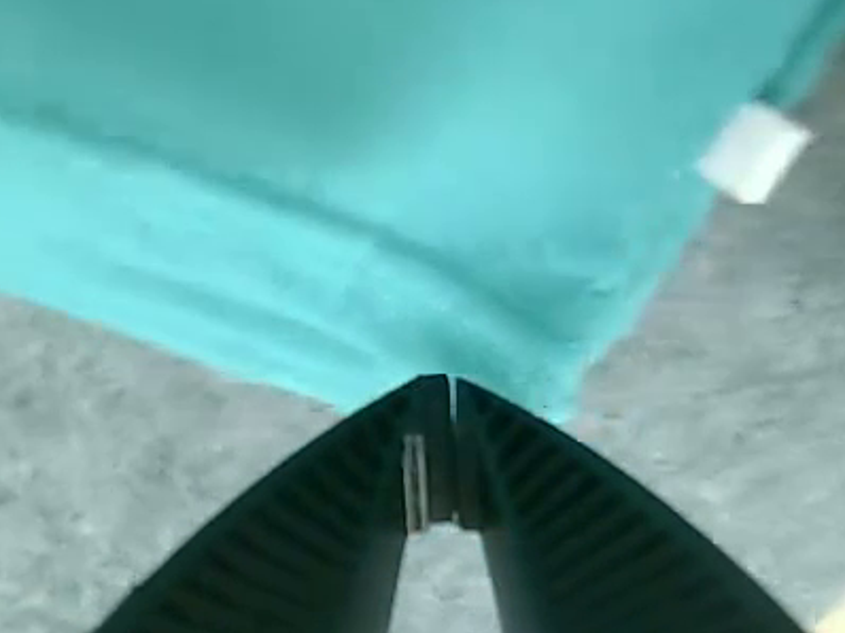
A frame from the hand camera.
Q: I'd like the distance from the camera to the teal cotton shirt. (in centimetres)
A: 15 cm
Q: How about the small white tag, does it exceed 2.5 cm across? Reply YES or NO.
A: NO
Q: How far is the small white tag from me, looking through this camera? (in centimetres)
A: 17 cm
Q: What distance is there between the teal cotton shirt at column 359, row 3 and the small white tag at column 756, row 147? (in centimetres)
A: 7 cm
